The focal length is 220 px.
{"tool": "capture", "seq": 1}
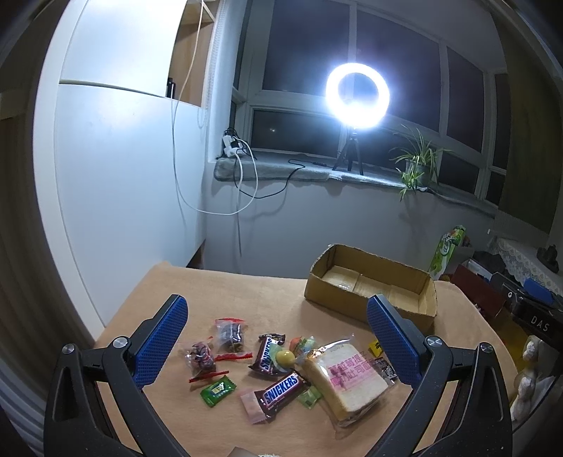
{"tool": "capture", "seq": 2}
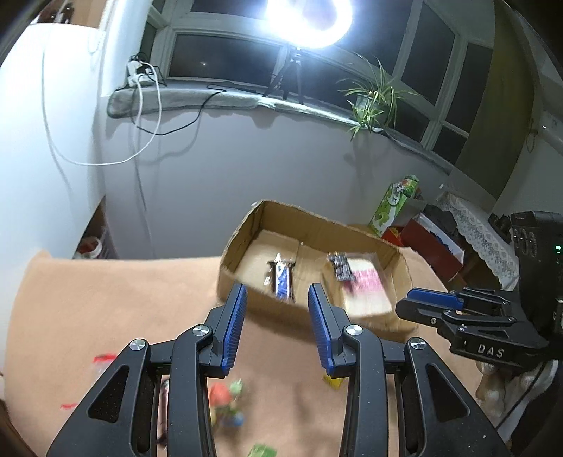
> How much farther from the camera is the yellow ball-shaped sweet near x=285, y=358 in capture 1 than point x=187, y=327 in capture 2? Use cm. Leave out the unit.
4.6
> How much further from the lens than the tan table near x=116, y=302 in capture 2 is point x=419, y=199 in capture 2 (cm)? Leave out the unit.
65.1
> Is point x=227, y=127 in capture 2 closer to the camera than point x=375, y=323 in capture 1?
No
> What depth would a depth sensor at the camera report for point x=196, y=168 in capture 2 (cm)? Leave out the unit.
59.7
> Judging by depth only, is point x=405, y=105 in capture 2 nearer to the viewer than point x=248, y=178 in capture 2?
No
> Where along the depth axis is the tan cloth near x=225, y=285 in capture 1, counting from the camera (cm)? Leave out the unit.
42.7
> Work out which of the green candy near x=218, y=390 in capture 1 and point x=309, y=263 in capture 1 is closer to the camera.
green candy near x=218, y=390 in capture 1
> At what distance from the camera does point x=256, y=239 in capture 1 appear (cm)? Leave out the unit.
88.2
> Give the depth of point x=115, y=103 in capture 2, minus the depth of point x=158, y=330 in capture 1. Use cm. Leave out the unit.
29.6
